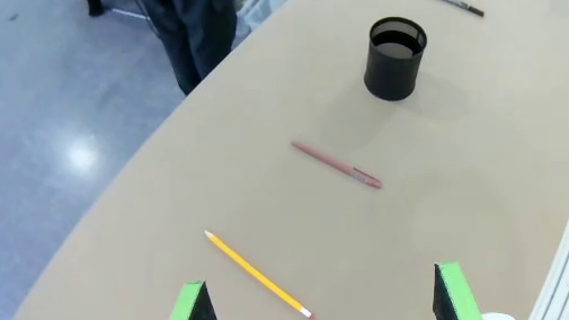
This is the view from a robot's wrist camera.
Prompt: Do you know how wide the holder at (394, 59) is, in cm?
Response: 7.5 centimeters.

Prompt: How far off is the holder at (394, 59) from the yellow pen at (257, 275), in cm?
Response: 33.8 centimeters.

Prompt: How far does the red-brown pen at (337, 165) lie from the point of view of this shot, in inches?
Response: 22.5 inches.

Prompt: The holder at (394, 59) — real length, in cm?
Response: 12.5 centimeters.

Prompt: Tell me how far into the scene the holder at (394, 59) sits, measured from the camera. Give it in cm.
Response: 53.4 centimeters.

